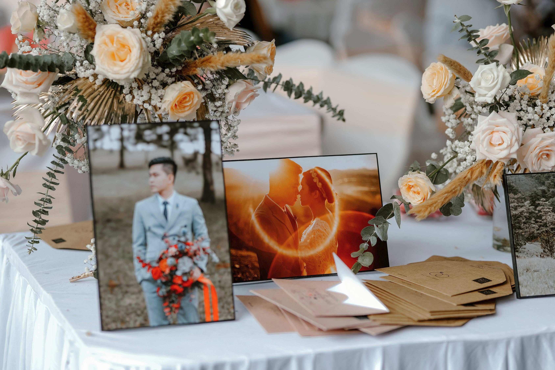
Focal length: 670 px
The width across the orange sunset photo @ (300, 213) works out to 0.218 m.
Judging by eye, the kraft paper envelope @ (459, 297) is 0.799 m from the camera.
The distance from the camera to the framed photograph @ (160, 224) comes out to 0.754 m.
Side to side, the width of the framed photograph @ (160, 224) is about 0.148 m.
